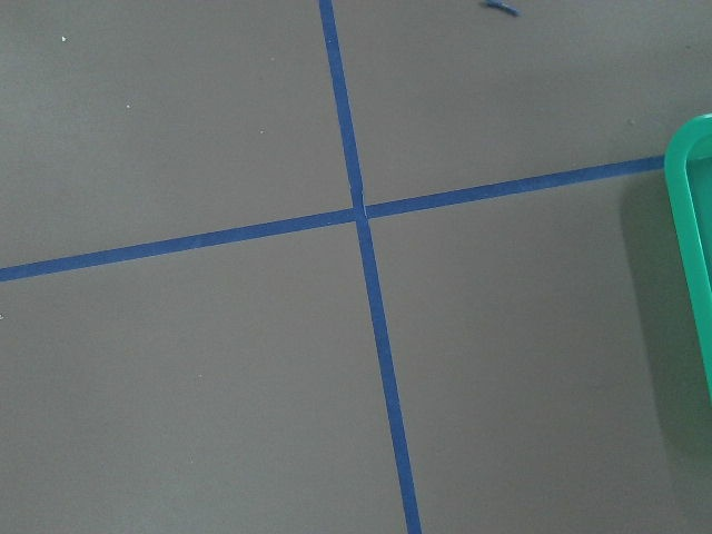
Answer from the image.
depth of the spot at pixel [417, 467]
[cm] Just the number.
37.4
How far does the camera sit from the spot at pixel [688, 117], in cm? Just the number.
37.8
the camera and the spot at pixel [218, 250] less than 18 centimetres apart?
nope
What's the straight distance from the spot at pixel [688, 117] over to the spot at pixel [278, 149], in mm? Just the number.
303
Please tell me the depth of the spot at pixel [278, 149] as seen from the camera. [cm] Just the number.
39.0
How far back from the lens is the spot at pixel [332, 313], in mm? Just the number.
382
